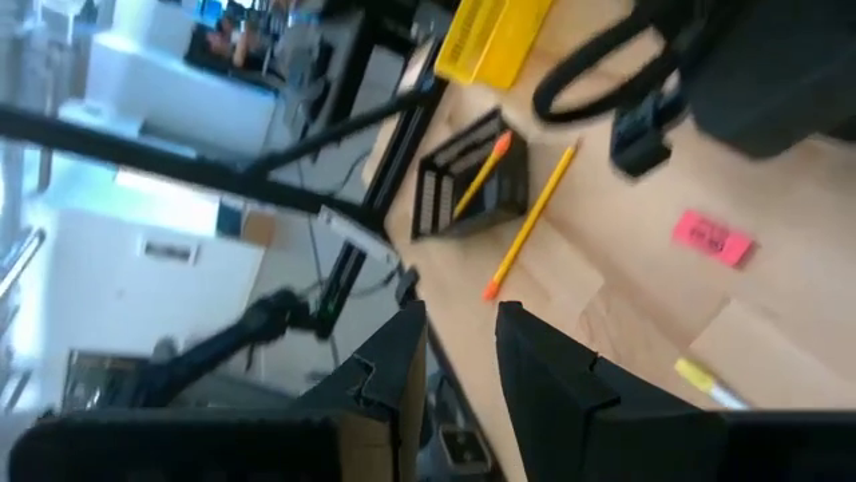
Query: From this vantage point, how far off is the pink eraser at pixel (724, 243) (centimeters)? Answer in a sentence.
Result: It's roughly 26.9 centimeters from the lens.
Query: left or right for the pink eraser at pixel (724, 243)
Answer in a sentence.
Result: I'm going with right.
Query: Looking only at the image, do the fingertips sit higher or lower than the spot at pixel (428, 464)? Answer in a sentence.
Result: In the image, the fingertips appear higher than the spot at pixel (428, 464).
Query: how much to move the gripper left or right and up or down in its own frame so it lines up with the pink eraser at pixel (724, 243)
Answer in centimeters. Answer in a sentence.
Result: You'd move 17.6 centimeters right and 3.8 centimeters down.
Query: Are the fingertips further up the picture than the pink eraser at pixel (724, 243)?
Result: No.
